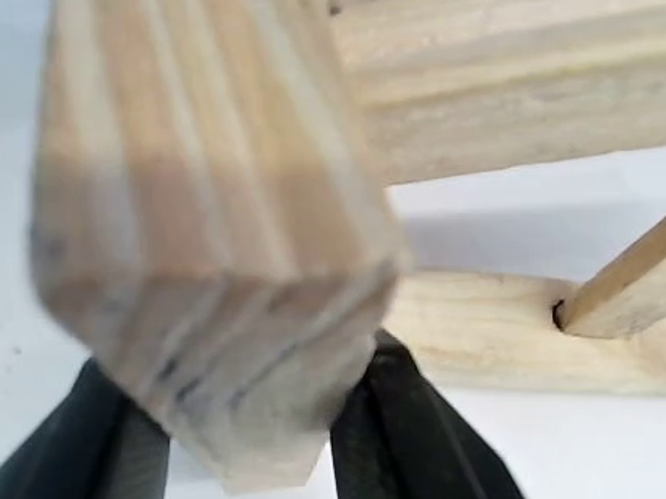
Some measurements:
Point column 557, row 103 — depth in cm?
7.5
distance from camera to point column 366, row 378 in cm?
7.1
Can you measure point column 557, row 103 to point column 251, row 403 in cm?
6.2
